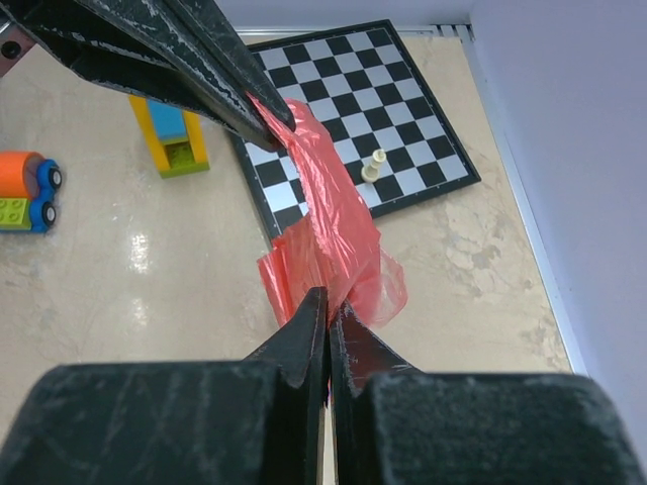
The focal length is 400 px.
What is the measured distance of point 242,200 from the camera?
527 mm

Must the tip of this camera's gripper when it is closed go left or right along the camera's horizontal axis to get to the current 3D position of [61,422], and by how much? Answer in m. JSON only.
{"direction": "left", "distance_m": 0.020}

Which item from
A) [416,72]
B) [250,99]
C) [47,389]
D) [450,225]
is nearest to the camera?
[47,389]

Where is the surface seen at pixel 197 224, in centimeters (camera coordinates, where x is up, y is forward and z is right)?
(3.0, 50.7, -17.1)

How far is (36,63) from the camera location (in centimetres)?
54.6

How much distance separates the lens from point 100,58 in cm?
13.7

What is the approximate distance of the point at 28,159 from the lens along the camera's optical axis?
452mm

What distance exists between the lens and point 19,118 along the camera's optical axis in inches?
20.31

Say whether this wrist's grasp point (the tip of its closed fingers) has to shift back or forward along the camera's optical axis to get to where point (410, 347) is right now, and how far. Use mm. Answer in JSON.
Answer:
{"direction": "forward", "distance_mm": 350}

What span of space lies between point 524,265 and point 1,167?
66.3 centimetres

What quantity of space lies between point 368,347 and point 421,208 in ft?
1.634

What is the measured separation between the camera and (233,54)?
0.366 feet

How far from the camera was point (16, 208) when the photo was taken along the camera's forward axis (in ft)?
1.451

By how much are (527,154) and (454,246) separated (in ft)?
0.678

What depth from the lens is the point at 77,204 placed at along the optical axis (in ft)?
1.613

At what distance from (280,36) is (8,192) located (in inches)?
17.57

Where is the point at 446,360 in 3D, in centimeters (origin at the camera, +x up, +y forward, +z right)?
(-14.1, 50.1, 14.5)

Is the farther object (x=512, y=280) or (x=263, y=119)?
(x=512, y=280)

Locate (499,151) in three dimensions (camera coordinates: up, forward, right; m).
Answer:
(0.154, 0.625, 0.266)

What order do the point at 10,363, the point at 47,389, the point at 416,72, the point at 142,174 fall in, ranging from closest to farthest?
the point at 47,389
the point at 10,363
the point at 142,174
the point at 416,72

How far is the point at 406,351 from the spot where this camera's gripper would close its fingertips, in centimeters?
37.7

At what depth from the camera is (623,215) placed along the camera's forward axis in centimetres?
47.4

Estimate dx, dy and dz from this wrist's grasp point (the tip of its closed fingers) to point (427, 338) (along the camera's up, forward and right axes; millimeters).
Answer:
(-97, 357, 123)

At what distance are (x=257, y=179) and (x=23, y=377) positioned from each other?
342 mm

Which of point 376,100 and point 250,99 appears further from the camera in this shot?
point 376,100

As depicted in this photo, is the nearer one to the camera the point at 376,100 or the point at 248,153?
the point at 248,153

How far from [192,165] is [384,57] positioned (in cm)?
34.4
